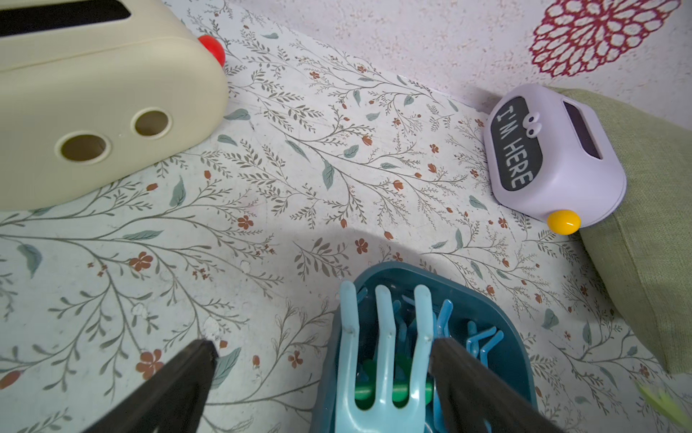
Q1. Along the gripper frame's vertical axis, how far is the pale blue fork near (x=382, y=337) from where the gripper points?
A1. 4.9 cm down

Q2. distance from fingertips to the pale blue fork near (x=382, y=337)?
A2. Around 7.3 cm

